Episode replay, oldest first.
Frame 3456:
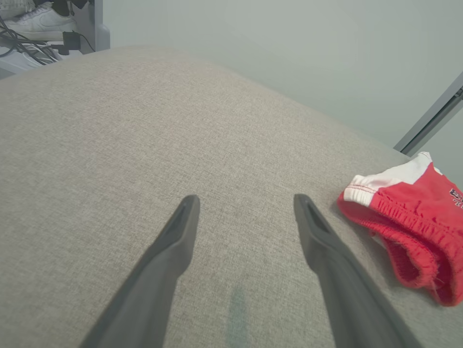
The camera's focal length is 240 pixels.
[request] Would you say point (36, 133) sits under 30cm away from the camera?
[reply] yes
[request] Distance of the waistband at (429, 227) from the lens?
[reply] around 16.7cm
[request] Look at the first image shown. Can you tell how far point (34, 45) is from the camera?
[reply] around 98.5cm
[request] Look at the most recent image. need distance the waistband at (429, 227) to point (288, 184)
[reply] around 11.8cm
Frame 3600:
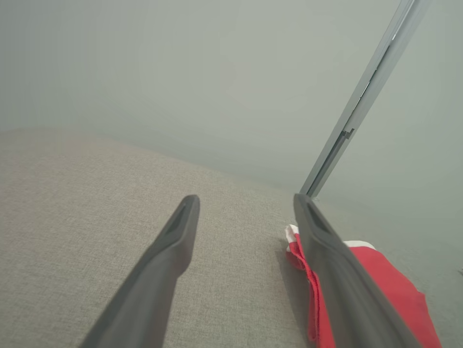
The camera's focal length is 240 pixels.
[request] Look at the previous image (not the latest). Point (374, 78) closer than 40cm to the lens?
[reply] no
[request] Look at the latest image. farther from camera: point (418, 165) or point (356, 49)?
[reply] point (418, 165)
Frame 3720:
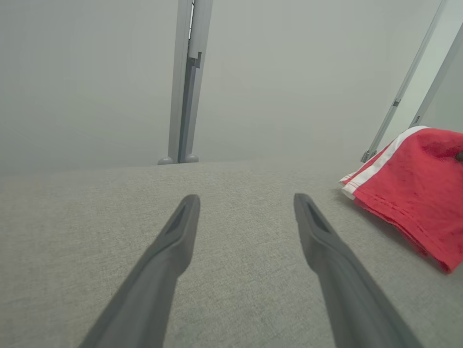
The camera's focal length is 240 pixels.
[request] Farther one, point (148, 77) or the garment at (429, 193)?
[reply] point (148, 77)
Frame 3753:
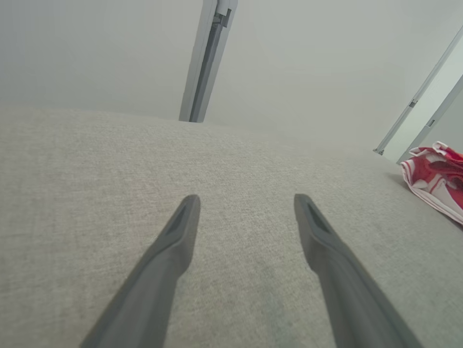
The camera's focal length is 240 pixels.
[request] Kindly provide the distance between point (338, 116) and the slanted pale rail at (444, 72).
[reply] around 65.9cm
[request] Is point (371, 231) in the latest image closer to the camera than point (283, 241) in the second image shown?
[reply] yes
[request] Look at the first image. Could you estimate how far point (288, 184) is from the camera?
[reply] around 22.9cm
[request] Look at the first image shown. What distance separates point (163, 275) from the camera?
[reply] around 6.8cm
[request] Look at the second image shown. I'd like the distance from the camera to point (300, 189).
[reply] around 78.7cm
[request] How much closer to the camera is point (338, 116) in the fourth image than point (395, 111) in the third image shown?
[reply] 32.5cm
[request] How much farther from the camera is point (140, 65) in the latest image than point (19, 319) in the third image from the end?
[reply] 32.9cm
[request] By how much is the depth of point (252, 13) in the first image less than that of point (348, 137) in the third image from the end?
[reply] 10.9cm
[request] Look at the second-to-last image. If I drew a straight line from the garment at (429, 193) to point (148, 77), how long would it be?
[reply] around 53.9cm
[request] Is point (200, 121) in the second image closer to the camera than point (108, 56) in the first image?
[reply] no
